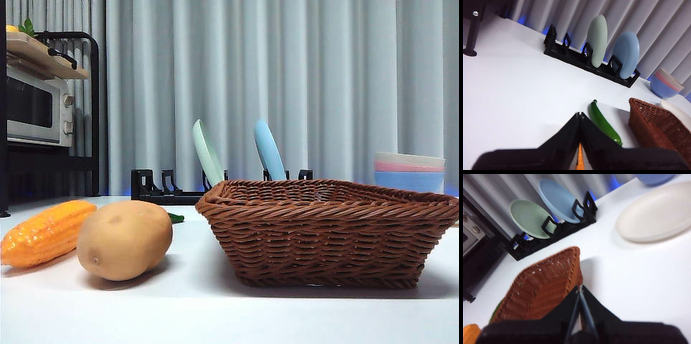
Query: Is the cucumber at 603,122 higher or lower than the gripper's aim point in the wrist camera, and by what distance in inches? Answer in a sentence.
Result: Move 5.1 inches down.
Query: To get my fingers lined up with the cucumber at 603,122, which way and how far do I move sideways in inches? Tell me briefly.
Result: Looks like 2.1 inches right.
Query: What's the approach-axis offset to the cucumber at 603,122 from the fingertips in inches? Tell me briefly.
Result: 7.4 inches forward.
